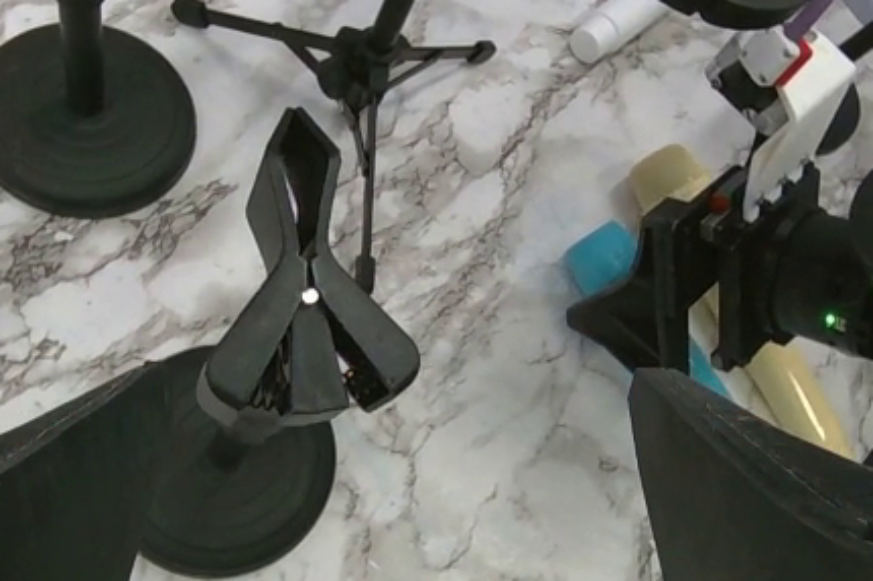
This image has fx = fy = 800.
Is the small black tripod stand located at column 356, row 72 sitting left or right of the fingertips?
left
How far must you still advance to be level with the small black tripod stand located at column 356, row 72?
27.7 cm
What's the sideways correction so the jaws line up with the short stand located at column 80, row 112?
17.5 cm left
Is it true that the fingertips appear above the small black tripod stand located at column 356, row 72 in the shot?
no
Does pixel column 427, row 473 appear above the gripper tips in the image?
no
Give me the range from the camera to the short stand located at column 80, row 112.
39.9 cm
